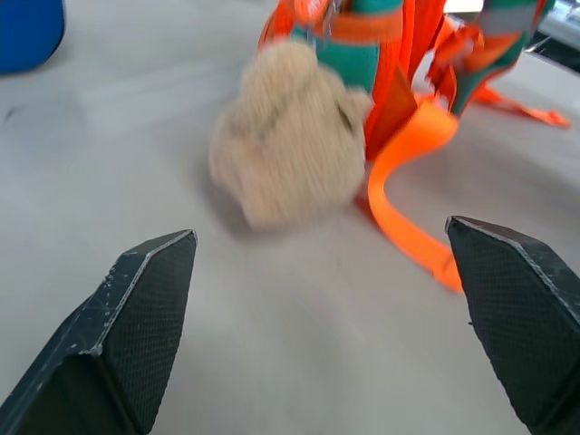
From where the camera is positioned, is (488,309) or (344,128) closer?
(488,309)

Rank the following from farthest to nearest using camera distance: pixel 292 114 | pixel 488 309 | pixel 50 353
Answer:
1. pixel 292 114
2. pixel 488 309
3. pixel 50 353

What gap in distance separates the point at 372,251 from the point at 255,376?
9.6 cm

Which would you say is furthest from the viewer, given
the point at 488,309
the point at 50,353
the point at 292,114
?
the point at 292,114

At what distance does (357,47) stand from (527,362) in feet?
0.50

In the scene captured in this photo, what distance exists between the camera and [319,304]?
165mm

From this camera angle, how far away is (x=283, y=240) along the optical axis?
18.6 centimetres

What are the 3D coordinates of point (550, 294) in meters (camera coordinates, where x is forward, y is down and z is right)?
(0.063, 0.013, 0.046)

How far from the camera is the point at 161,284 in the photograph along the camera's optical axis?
7.7cm

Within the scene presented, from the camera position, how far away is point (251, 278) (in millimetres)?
165

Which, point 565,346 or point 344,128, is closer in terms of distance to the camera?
point 565,346

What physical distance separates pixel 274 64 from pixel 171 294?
0.352 feet

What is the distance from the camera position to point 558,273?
2.60 inches

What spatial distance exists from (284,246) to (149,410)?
12.0cm

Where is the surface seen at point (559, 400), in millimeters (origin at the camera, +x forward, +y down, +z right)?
(61, 31, 46)

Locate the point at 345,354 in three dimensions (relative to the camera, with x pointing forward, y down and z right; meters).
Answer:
(0.150, 0.057, 0.023)

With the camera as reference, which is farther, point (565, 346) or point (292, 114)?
point (292, 114)

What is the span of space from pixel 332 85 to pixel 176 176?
99mm

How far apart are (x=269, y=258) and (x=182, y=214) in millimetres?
50

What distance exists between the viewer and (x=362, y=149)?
0.17 metres

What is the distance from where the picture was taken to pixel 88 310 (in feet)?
0.20

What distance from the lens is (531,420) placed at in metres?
0.07

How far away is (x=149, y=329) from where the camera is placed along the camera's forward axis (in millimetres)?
71
